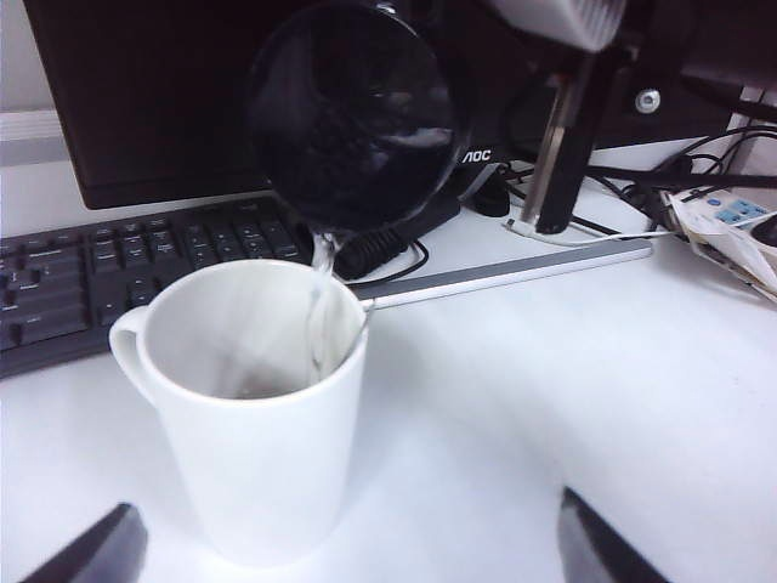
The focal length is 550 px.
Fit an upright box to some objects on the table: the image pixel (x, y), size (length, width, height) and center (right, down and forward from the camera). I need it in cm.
1. white mug: [220, 355], [10.4, 8.0, 12.4], [-6.7, 6.1, 24.6] cm

